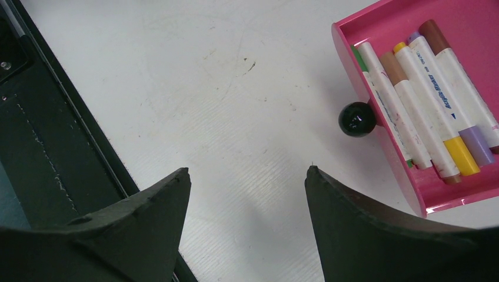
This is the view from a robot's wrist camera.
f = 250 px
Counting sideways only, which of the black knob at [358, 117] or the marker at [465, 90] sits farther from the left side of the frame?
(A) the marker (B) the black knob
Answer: (A)
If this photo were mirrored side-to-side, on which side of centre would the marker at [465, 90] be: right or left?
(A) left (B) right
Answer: (A)
